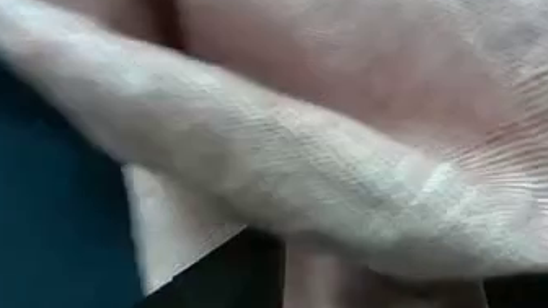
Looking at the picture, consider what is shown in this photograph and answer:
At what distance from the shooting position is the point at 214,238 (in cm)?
10.6

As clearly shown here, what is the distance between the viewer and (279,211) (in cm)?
7.7

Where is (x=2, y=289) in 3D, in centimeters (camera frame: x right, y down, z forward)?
(-7.6, 3.8, 15.6)

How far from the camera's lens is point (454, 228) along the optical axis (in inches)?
2.59

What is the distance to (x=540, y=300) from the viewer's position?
2.94 inches

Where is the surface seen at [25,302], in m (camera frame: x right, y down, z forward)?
(-0.070, 0.042, 0.158)

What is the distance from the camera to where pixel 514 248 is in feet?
0.213

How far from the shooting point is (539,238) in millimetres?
65

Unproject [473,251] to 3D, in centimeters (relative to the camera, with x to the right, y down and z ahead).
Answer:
(2.6, 1.3, 6.6)

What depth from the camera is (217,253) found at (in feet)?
0.285

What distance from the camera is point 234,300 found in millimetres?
72

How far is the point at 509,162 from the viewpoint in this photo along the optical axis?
0.069 m
